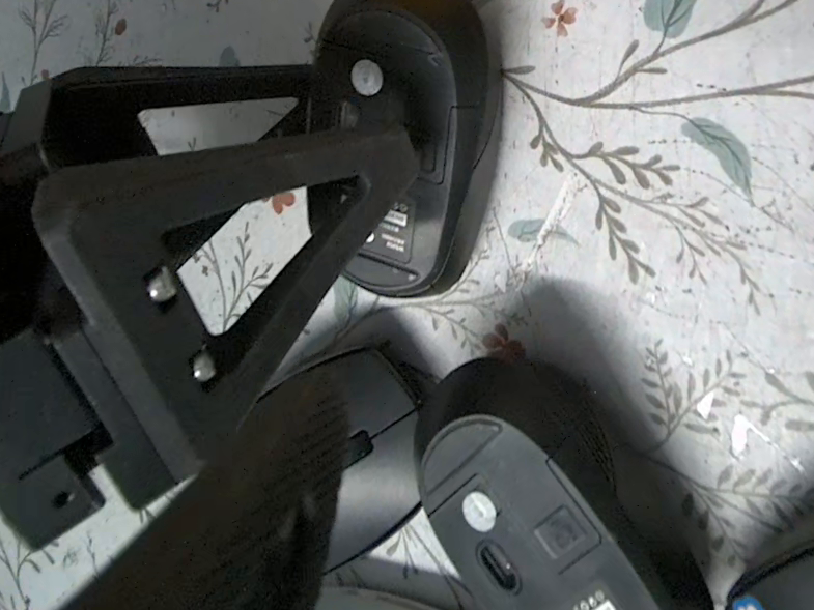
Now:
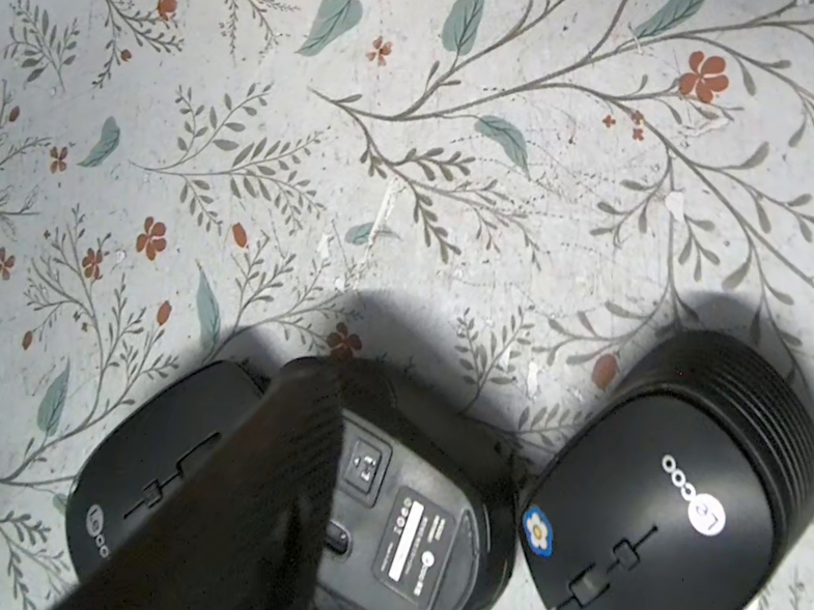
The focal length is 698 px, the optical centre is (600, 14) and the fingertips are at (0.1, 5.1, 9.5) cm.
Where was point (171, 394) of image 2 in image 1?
[307, 372]
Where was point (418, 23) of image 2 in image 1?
out of view
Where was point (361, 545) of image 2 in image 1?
[525, 581]
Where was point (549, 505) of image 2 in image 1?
[772, 602]
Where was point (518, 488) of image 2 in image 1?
[711, 547]
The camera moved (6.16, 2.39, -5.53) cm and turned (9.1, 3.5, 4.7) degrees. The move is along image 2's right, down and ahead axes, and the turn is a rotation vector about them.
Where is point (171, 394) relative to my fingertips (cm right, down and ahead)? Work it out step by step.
Same point in image 1: (307, 372)
Lens distortion: small
With the camera's turn undone = (307, 372) rotated by (-9.1, -3.5, -4.7) degrees = (260, 569)
Parallax in y = 569 - 394 = 175 px
Pixels from centre = 569 - 14 = 555 px
Depth = (focal length · move down - pixels from centre · move ahead) / parallax = (698 · 2.39 - 555 · (-5.53)) / 175 = (1668.22 - (-3069.15)) / 175 = 4737.37 / 175 = 27.1 cm
Right of the camera ≈ -16.6 cm
Down from the camera ≈ 13.8 cm
From the fingertips = (right, down, depth) - fingertips = (-16.6, 13.8, 27.1) - (0.1, 5.1, 9.5) = (-16.7, 8.7, 17.6) cm
Would the fingertips close on that exact spot? no
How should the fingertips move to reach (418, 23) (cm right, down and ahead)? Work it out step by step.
Same point in image 1: out of view, so can't triangulate
Depth ≈ 26.9 cm
Right of the camera = (x - centre x) · depth / focal length = (418 - 600) · 26.9 / 698 = -7.0 cm
Down from the camera = (y - centre y) · depth / focal length = (23 - 14) · 26.9 / 698 = 0.3 cm
From the fingertips = (right, down, depth) - fingertips = (-7.0, 0.3, 26.9) - (0.1, 5.1, 9.5) = (-7.1, -4.8, 17.4) cm
Would the fingertips close on that exact spot? no
